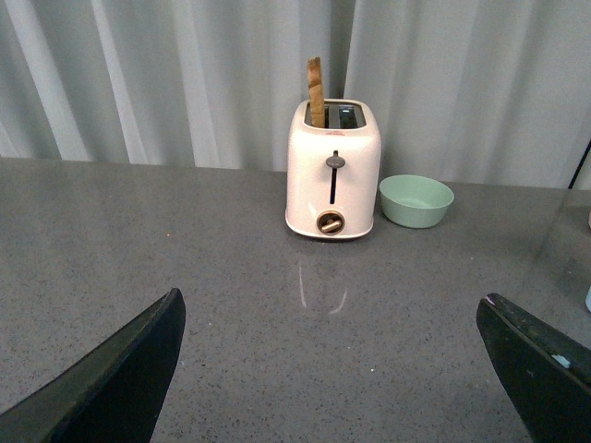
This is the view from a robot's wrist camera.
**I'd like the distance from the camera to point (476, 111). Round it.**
68 cm

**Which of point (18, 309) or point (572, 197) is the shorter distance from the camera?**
point (18, 309)

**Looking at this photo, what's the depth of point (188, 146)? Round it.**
79 cm

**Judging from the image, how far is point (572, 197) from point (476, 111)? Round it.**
26 cm

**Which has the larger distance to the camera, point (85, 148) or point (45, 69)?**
point (85, 148)

